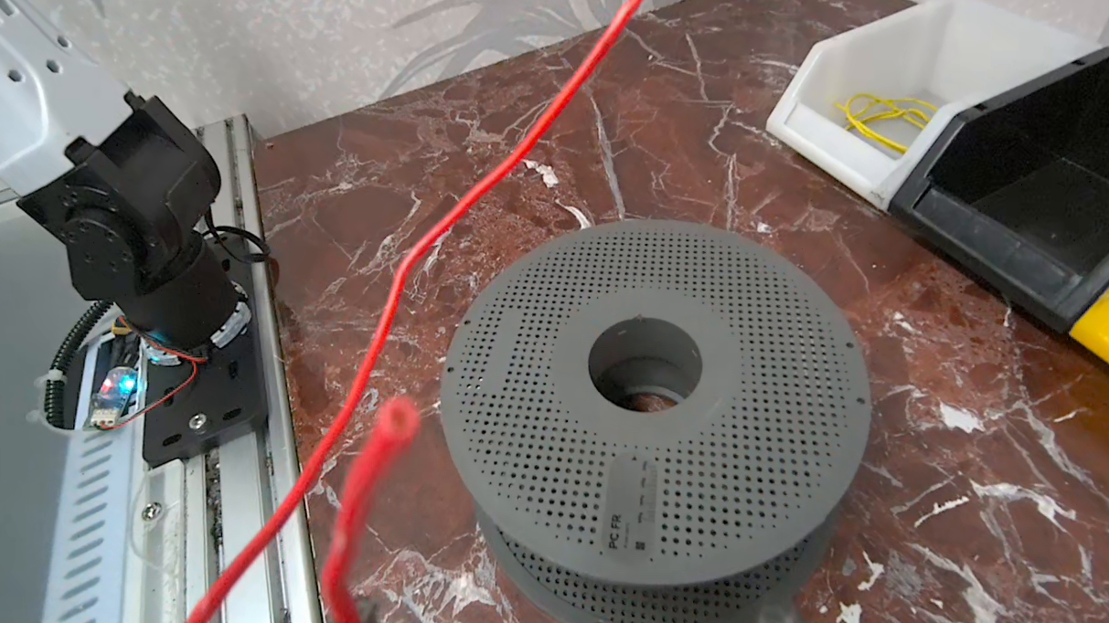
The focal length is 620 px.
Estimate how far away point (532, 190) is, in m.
0.520
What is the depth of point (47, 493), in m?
0.364
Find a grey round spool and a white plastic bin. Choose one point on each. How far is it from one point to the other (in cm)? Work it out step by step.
Grey round spool: pixel (669, 311), depth ≈ 32.0 cm
White plastic bin: pixel (950, 52), depth ≈ 51.4 cm
Difference in the image plane ≈ 33.0 cm
Depth difference = 51.4 - 32.0 = 19.4 cm
Distance = √(difference in the image plane² + depth difference²) = √(33.0² + 19.4²) = 38.3 cm
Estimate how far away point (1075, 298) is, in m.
0.327
